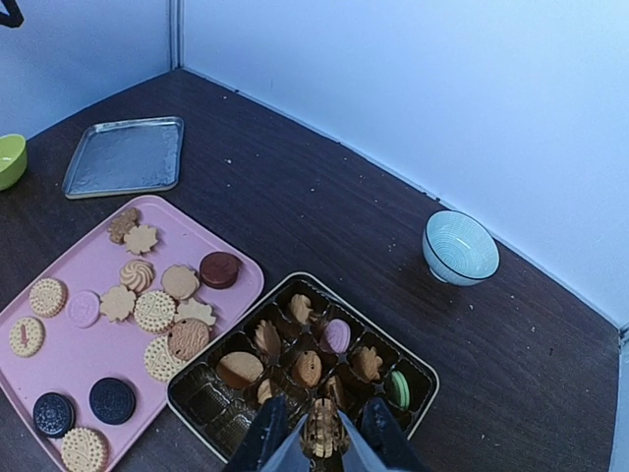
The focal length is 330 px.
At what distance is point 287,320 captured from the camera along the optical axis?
306mm

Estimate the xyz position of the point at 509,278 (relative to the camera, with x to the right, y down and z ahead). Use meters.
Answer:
(0.293, 0.070, 0.454)

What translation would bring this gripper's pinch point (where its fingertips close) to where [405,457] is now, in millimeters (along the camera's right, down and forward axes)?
(17, -6, -32)

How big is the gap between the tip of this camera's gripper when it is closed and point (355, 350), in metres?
0.22

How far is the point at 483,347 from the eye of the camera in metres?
0.37

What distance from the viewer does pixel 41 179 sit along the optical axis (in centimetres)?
39.8

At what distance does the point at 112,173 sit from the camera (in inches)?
17.00

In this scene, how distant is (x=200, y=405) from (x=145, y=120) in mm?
488

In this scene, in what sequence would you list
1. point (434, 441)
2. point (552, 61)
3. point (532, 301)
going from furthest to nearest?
point (532, 301), point (552, 61), point (434, 441)

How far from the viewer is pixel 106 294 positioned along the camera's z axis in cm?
30.5

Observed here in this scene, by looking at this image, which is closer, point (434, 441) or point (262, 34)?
point (434, 441)

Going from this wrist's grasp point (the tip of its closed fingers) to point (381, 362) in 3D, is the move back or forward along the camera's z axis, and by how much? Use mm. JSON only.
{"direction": "forward", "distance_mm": 200}

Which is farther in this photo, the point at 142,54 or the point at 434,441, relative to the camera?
the point at 142,54

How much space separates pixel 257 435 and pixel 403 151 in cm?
54.7

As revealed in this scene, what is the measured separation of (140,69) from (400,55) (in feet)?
1.95

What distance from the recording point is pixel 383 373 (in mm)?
287

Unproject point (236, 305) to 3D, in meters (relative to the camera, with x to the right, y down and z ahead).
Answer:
(-0.088, 0.077, 0.344)

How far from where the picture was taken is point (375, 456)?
6.6 cm

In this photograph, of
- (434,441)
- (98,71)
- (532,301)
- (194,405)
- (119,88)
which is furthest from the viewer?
(119,88)

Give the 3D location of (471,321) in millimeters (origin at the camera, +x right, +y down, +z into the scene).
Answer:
(198, 114, 393)

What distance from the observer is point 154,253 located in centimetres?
36.3

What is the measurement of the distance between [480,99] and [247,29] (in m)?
0.46

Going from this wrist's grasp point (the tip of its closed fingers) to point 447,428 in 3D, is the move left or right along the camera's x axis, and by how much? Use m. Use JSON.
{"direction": "right", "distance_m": 0.136}

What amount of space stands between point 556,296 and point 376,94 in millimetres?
455

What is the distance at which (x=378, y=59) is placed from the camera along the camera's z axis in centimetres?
48.1

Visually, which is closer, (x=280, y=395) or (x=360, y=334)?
(x=280, y=395)

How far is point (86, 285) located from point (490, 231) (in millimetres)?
608
